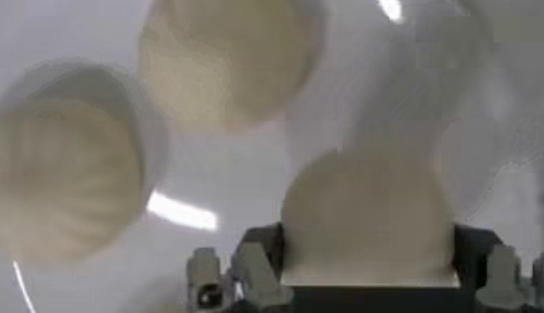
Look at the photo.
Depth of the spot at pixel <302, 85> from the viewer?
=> 0.298 metres
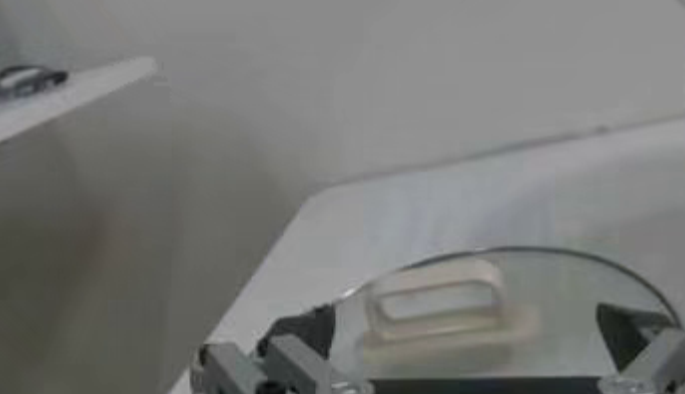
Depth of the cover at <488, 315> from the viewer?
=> 0.388 metres
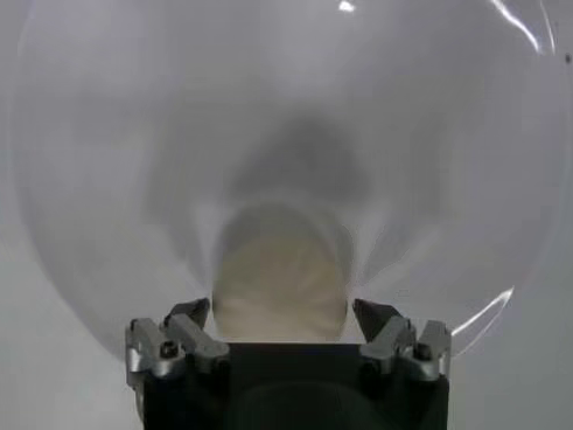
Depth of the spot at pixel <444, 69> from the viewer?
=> 0.238 metres
